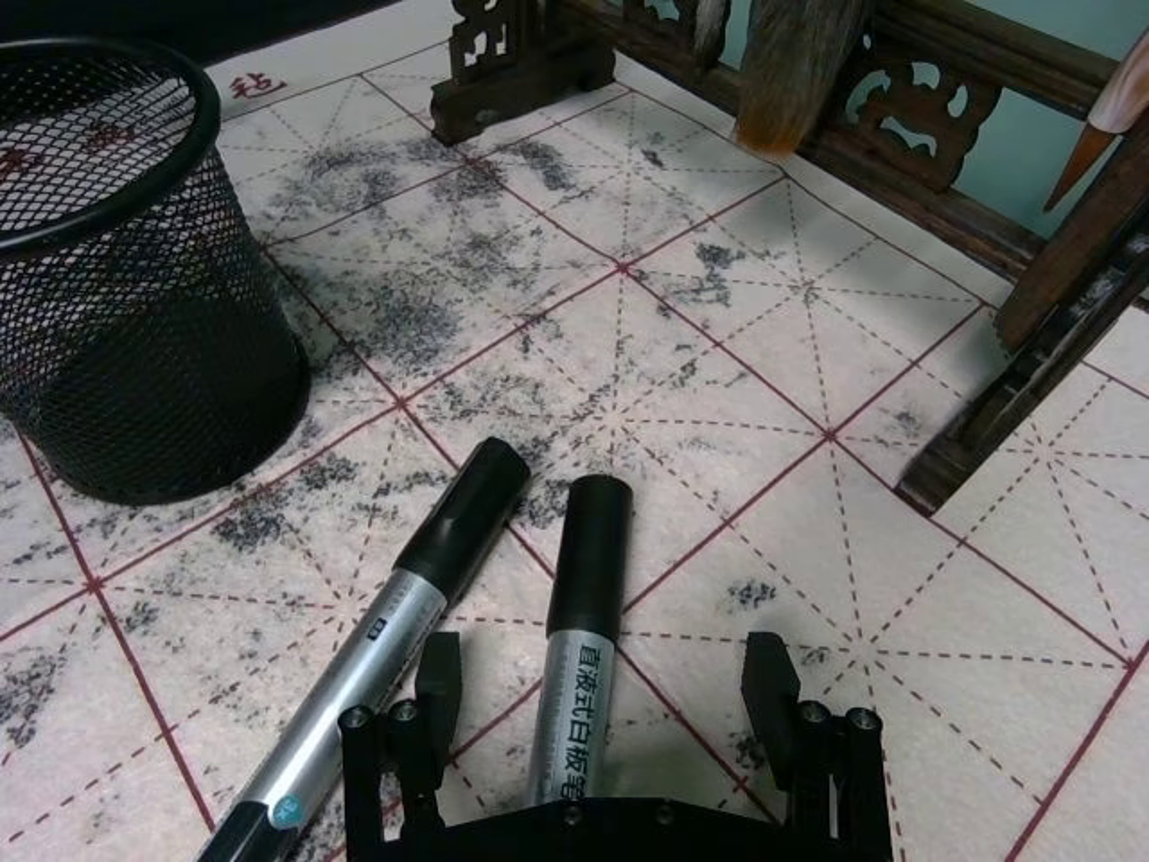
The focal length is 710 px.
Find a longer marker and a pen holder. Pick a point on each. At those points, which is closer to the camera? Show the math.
Longer marker: pixel (386, 629), depth ≈ 17.5 cm
Pen holder: pixel (126, 270), depth ≈ 15.4 cm
Comparison: 15.4 < 17.5
Closer to the camera: pen holder
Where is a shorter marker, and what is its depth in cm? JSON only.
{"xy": [584, 622], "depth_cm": 17.4}
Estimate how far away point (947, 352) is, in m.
0.253
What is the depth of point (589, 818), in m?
0.103
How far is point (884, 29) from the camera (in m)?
0.196
